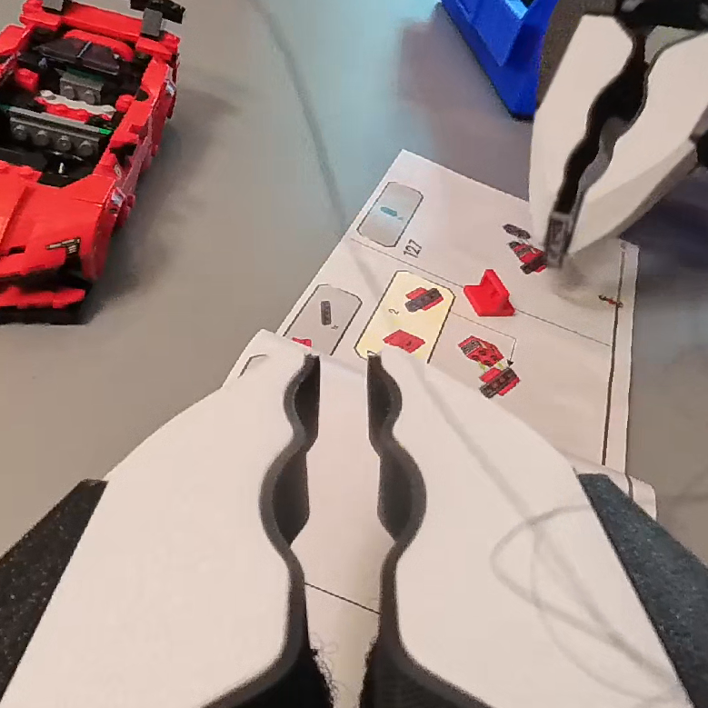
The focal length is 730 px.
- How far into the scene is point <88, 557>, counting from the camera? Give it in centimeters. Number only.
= 8.2
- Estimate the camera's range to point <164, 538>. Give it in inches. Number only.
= 3.3
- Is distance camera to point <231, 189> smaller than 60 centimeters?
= Yep
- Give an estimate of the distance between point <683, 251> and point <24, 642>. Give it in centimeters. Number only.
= 37.2
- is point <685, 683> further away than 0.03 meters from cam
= Yep
